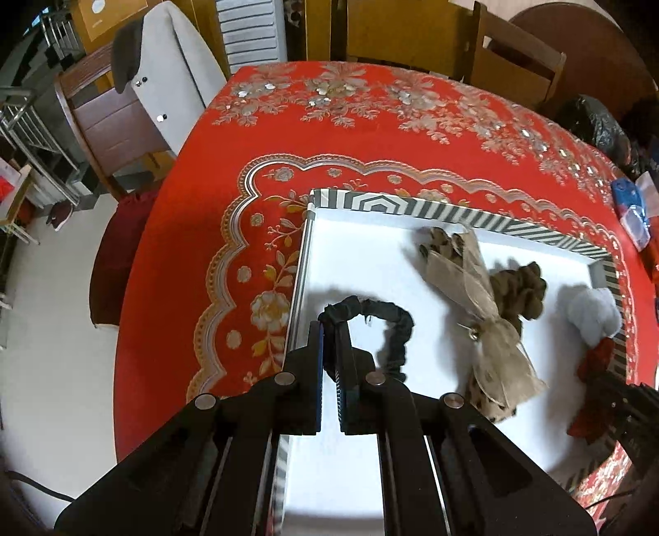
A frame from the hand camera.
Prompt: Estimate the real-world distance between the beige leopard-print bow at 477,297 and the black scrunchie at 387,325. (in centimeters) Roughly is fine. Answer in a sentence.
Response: The black scrunchie at 387,325 lies at a distance from the beige leopard-print bow at 477,297 of about 6 centimeters.

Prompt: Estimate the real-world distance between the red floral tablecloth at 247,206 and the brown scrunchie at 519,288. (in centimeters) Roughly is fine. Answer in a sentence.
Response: The brown scrunchie at 519,288 lies at a distance from the red floral tablecloth at 247,206 of about 22 centimeters.

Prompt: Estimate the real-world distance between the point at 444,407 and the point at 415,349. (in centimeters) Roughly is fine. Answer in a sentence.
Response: The point at 415,349 lies at a distance from the point at 444,407 of about 9 centimeters.

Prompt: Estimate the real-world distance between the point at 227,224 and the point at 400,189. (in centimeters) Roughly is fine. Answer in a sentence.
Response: The point at 400,189 lies at a distance from the point at 227,224 of about 14 centimeters.

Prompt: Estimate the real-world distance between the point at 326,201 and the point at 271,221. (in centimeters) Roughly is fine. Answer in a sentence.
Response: The point at 271,221 lies at a distance from the point at 326,201 of about 5 centimeters.

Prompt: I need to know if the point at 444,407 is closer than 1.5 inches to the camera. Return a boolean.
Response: false

